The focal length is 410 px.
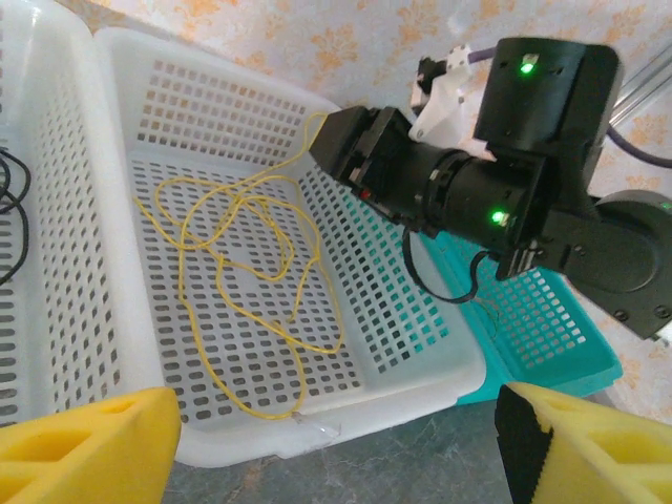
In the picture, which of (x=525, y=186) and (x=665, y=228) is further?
(x=525, y=186)

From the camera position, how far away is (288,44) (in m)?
0.41

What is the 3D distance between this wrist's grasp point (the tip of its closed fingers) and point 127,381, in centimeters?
12.1

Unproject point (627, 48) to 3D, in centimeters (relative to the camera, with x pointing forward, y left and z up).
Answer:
(57.9, -41.9, 28.9)

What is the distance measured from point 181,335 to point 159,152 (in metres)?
0.20

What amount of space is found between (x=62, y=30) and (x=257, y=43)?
167mm

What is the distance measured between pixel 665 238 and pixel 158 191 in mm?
370

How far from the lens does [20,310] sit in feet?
0.84

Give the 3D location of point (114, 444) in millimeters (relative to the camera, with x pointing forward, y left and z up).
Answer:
(69, 37, -33)

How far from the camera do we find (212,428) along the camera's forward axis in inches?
11.04

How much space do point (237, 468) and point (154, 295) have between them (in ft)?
0.46

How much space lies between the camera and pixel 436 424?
15.90 inches

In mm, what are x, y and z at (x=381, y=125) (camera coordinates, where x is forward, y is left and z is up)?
(294, -36, 91)

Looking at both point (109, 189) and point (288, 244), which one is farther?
point (288, 244)

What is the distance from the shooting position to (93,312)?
8.34 inches

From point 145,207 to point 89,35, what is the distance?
13.7 cm

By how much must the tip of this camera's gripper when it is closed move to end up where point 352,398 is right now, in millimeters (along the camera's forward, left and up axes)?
(266, -17, -92)

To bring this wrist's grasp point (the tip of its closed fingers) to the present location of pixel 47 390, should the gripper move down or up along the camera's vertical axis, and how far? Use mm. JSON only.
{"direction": "down", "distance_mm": 44}

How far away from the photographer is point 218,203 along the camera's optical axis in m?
0.42

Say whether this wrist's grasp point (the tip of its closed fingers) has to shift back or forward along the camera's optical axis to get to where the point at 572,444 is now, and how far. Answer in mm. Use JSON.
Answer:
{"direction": "back", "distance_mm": 29}

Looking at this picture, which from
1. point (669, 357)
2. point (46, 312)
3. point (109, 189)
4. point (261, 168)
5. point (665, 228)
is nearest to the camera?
point (665, 228)

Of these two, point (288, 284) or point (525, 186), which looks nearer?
point (525, 186)

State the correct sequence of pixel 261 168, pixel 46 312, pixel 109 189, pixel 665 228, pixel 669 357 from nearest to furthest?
pixel 665 228 → pixel 109 189 → pixel 46 312 → pixel 261 168 → pixel 669 357

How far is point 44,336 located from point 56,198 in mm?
90

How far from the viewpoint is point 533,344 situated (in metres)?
0.53

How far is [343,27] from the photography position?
0.42 metres

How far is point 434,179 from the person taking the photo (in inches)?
10.89
